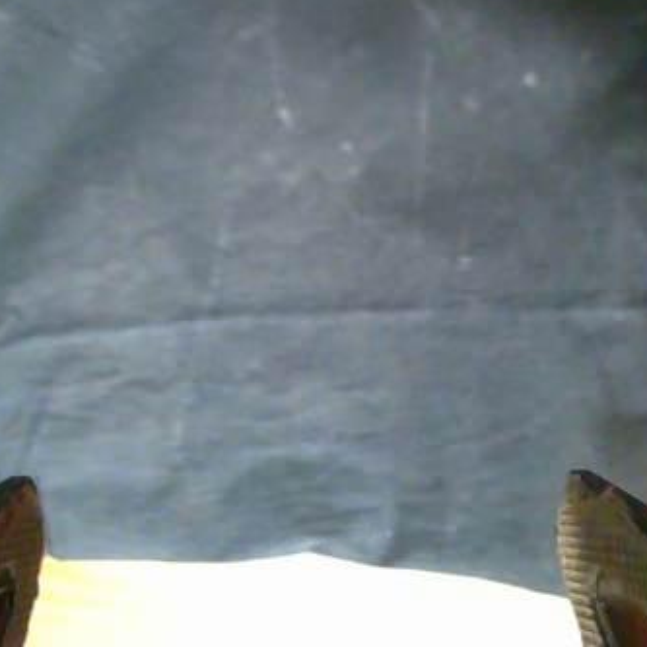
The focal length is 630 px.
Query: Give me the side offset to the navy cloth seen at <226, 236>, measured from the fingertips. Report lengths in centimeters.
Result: Left 2.3 centimeters
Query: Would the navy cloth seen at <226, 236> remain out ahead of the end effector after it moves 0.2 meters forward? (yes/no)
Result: No
